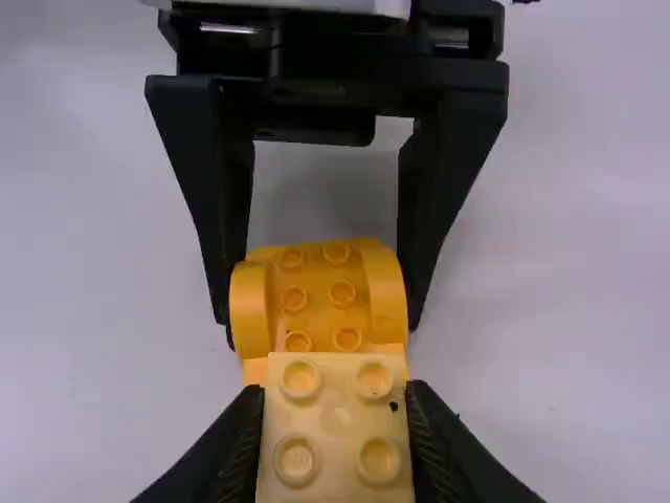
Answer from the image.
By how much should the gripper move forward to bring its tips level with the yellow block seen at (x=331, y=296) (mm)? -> 38
